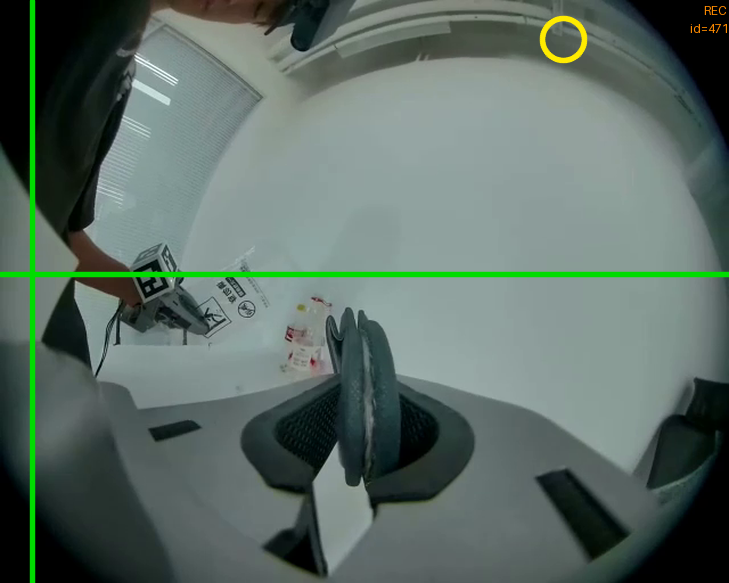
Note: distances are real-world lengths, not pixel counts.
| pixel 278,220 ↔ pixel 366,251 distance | 45.6 cm. |
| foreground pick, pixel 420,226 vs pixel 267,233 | Pixel 420,226. |
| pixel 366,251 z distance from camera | 50.5 cm. |
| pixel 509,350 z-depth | 31.4 cm. |
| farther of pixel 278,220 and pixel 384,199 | Pixel 278,220. |
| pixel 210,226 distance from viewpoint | 85.1 cm. |
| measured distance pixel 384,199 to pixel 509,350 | 53.4 cm. |
